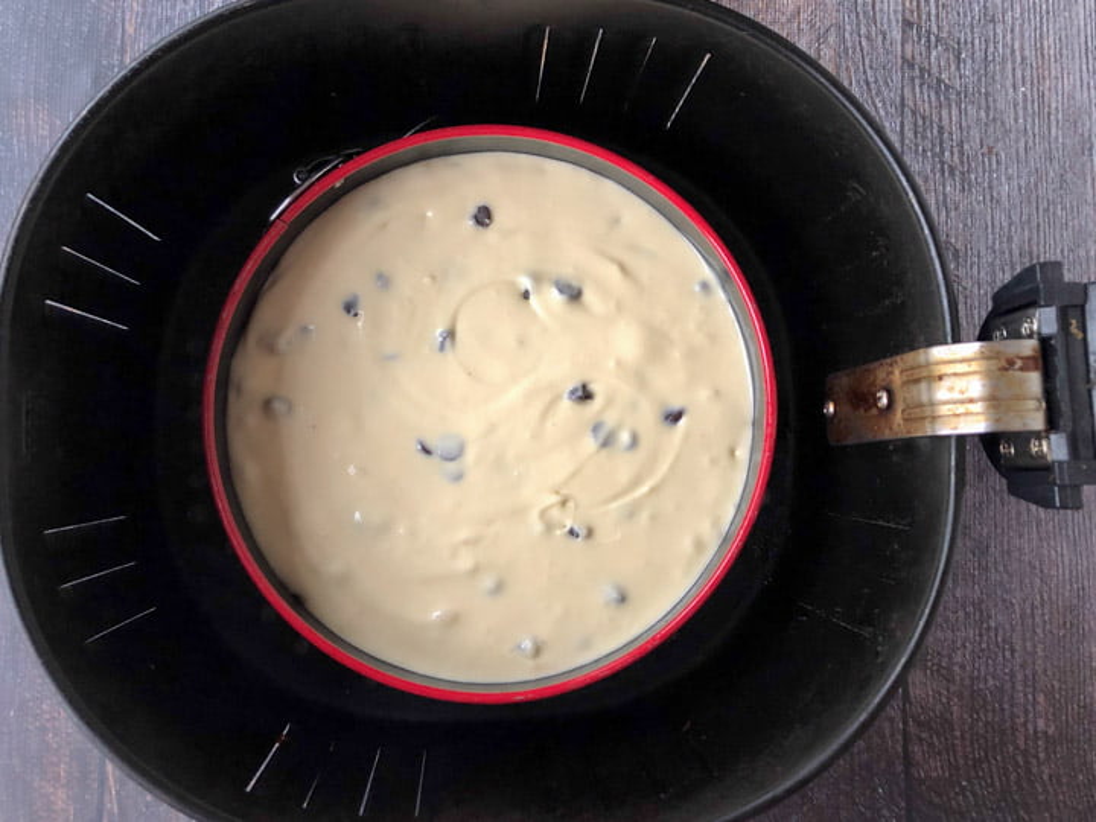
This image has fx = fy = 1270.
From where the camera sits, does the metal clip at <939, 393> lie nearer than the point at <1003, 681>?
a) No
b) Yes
b)
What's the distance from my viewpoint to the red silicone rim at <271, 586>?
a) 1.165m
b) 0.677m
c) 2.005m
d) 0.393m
d)
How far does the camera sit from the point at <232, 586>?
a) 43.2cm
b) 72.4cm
a)
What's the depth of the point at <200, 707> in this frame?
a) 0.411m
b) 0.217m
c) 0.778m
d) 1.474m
a)
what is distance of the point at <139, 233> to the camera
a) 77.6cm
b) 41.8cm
b)
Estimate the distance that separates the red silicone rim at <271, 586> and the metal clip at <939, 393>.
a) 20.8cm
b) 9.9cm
a)
